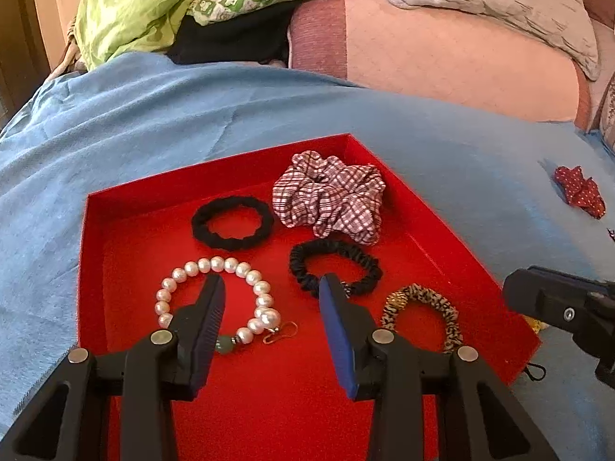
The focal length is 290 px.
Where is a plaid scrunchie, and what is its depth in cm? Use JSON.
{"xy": [326, 194], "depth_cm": 19.5}
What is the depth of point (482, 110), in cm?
41.5
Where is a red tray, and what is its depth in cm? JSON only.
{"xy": [271, 430], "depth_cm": 11.6}
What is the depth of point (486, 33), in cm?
38.2
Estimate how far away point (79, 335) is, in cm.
11.5
